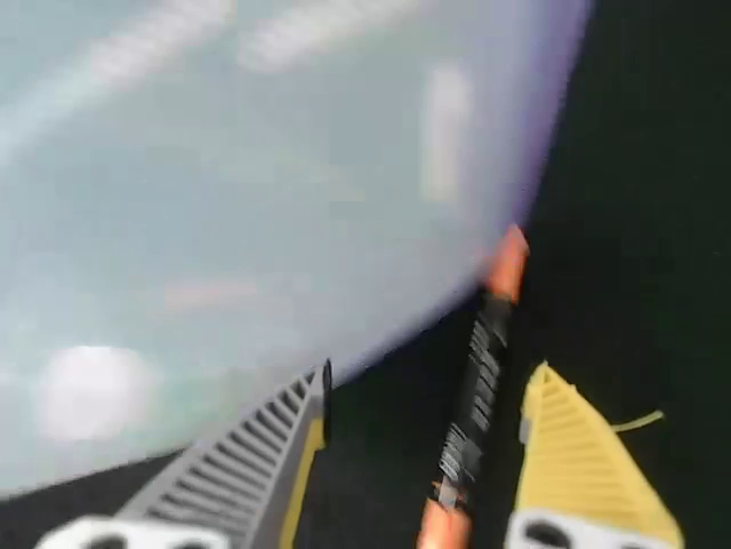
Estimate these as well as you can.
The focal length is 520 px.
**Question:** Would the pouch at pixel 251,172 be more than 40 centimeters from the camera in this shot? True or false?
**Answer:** false

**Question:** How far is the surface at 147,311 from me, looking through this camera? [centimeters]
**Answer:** 22.1 centimeters

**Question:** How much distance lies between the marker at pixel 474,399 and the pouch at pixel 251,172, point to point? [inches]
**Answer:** 5.3 inches

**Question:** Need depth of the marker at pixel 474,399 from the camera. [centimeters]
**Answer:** 18.4 centimeters

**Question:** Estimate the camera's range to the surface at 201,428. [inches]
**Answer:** 8.0 inches

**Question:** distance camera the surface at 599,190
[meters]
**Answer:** 0.204 meters

